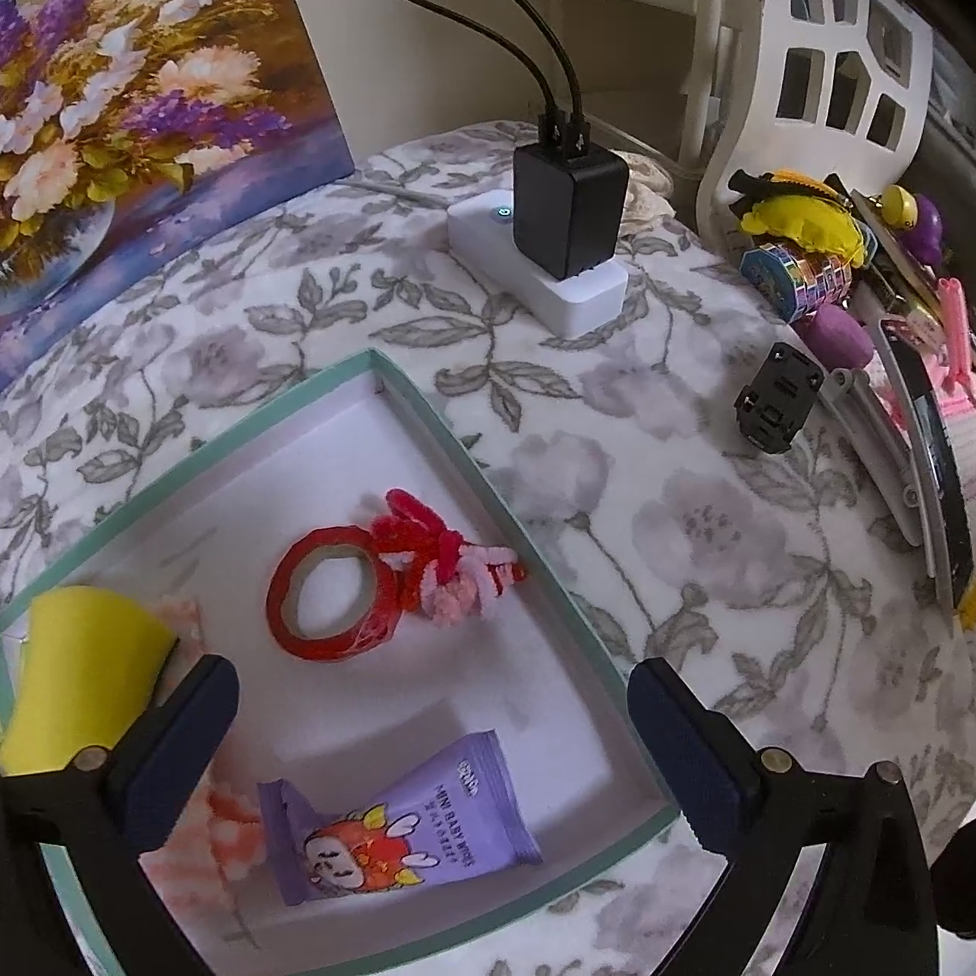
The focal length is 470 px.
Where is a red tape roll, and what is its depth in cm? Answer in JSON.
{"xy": [329, 543], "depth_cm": 18.4}
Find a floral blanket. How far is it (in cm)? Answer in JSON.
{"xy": [770, 574], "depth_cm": 16.9}
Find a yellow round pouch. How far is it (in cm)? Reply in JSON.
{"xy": [95, 659], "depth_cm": 14.7}
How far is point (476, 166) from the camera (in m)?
0.31
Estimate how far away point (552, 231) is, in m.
0.18
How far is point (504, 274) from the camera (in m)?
0.23
